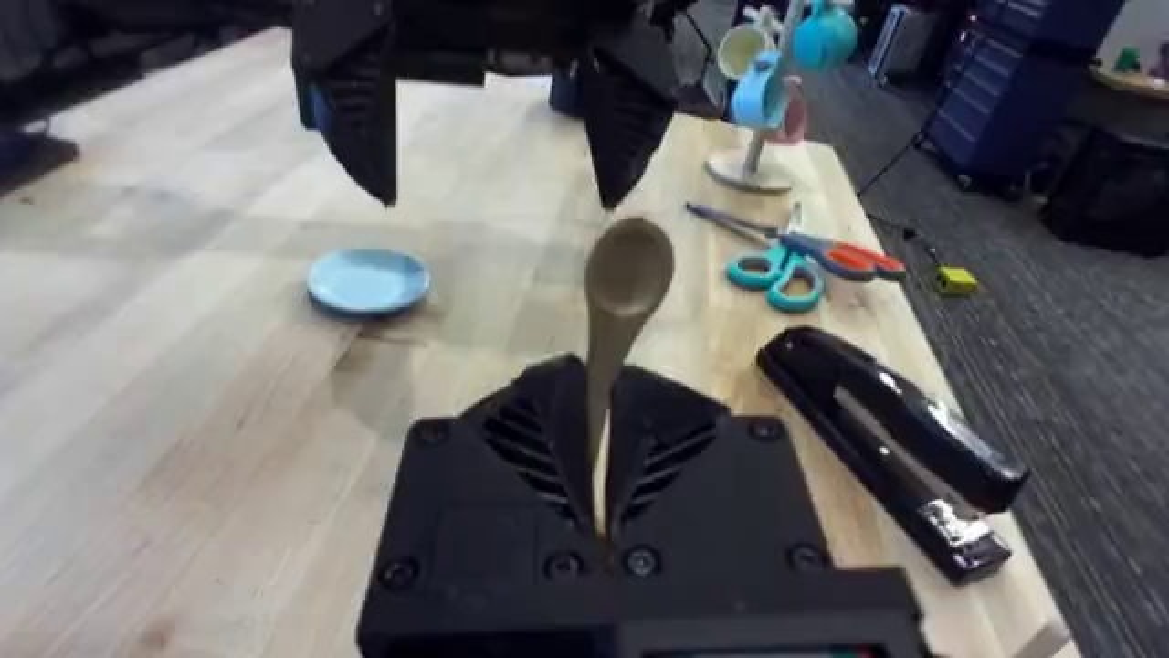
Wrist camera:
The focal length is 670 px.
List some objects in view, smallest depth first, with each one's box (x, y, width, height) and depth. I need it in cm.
black stapler: [756, 327, 272, 258], 36.4 cm
light blue plate: [307, 249, 122, 65], 45.7 cm
teal scissors: [685, 203, 141, 110], 56.1 cm
red handled scissors: [780, 232, 126, 49], 56.2 cm
blue mug: [793, 0, 65, 68], 64.7 cm
blue mug: [731, 49, 56, 79], 66.6 cm
pink mug: [767, 75, 42, 69], 73.9 cm
blue tool cabinet: [928, 0, 195, 188], 320.9 cm

